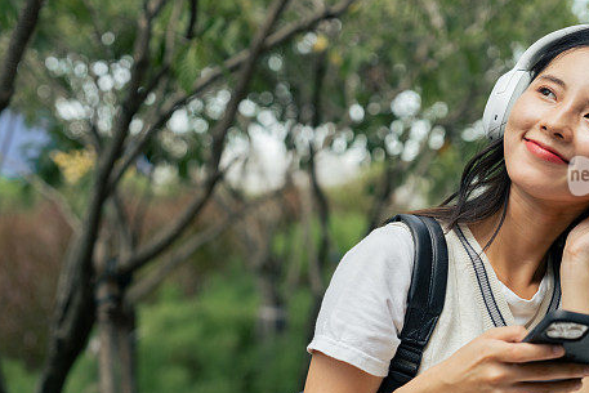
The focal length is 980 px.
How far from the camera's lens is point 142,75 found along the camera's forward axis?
3.43 meters

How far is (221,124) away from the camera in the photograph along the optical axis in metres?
3.61

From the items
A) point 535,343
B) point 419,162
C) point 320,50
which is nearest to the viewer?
point 535,343

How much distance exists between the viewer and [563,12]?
5.63m

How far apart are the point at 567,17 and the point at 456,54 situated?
5.31 feet

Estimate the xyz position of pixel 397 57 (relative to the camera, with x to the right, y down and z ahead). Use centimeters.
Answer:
(57, -77, 534)

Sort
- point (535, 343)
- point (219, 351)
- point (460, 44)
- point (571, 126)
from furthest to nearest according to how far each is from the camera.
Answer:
point (219, 351)
point (460, 44)
point (571, 126)
point (535, 343)

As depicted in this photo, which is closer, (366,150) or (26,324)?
(366,150)

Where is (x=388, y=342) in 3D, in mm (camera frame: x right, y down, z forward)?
(137, 212, 1424)

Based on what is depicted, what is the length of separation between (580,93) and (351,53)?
2819mm

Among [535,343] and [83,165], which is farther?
[83,165]

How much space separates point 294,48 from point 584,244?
4684 mm

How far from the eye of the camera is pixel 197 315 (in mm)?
8908

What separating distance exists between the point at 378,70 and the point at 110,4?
5.08 ft

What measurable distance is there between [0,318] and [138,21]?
12.9 feet

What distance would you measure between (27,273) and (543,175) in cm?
768

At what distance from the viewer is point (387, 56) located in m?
5.63

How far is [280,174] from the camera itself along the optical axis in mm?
8011

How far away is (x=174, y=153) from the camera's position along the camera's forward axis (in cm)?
560

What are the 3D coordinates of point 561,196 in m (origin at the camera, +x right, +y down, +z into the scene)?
(0.42, 0.00, 1.52)

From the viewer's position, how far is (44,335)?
7.97 metres

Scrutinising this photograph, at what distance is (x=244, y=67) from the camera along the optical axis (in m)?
3.49

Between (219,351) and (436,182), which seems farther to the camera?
(219,351)
